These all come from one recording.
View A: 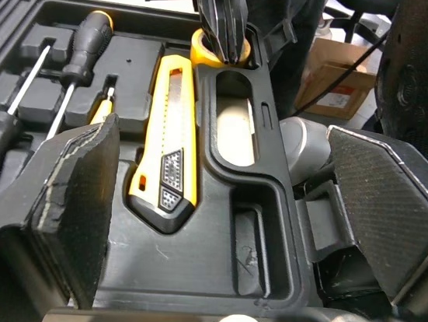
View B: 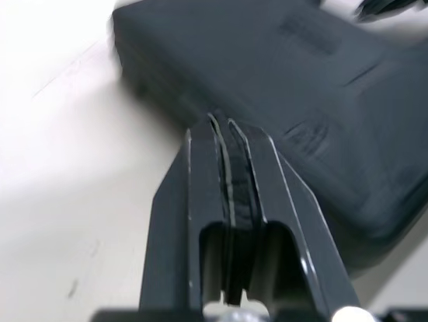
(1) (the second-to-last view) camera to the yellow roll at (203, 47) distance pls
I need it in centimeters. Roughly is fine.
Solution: ~24 cm
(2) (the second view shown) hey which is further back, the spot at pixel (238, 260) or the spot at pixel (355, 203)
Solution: the spot at pixel (355, 203)
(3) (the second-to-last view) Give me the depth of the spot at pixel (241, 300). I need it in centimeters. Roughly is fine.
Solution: ~13 cm
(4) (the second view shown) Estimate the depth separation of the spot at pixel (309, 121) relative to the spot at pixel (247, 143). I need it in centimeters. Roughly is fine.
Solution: ~8 cm
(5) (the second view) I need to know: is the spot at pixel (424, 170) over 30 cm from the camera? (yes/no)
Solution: no
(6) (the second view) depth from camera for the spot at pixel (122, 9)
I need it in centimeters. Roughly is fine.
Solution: ~20 cm
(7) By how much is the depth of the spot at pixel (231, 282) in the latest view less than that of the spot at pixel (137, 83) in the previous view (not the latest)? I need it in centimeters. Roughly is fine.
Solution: 14 cm
